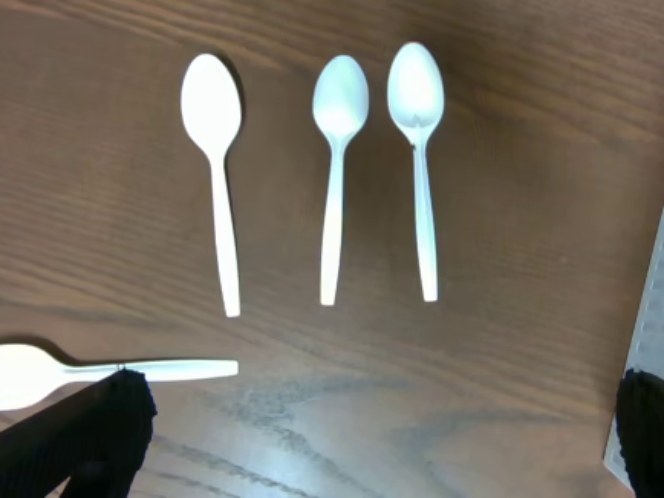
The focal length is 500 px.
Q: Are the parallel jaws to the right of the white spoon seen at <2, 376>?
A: yes
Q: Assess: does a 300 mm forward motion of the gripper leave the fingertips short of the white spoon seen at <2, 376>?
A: no
